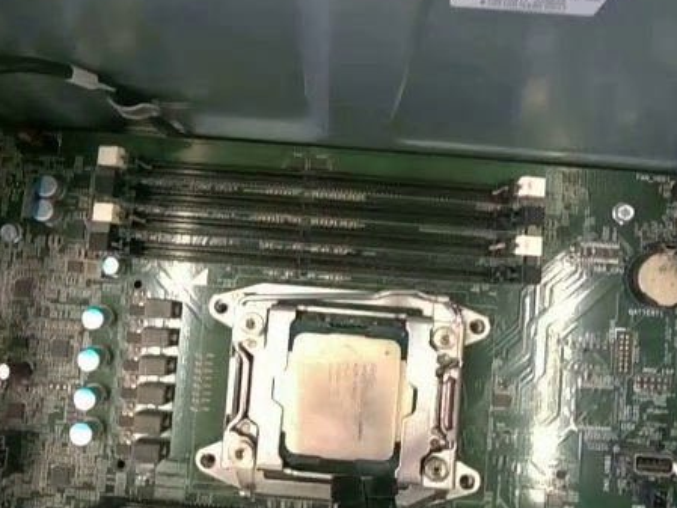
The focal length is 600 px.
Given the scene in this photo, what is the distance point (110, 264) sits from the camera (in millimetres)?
212

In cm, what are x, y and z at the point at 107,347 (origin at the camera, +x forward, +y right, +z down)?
(21.7, -8.5, 3.4)

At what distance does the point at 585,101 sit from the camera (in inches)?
6.77

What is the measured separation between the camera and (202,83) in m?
0.187

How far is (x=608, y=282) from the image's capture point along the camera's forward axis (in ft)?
0.730

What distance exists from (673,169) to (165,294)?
0.194 meters

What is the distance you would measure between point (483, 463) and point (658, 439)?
6.5 centimetres

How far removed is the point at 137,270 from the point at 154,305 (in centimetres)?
1.7

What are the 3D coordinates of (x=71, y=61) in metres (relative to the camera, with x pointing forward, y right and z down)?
(0.174, -0.078, -0.057)

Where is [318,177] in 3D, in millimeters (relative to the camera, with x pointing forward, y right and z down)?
(223, -7, -28)

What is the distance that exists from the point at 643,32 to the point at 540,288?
110mm

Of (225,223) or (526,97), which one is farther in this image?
(225,223)

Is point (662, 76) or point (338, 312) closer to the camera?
point (662, 76)

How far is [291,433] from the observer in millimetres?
208

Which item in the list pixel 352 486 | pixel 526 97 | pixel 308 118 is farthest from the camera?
pixel 308 118

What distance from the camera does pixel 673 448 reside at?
0.217 m

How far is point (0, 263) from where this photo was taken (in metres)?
0.220

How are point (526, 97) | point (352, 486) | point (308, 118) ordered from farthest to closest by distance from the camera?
point (308, 118) > point (526, 97) > point (352, 486)

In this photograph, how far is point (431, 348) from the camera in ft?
0.697

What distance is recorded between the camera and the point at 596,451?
0.709 feet

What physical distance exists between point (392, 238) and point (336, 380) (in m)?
0.055

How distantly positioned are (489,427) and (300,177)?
0.376 ft

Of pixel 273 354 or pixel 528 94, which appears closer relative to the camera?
pixel 528 94
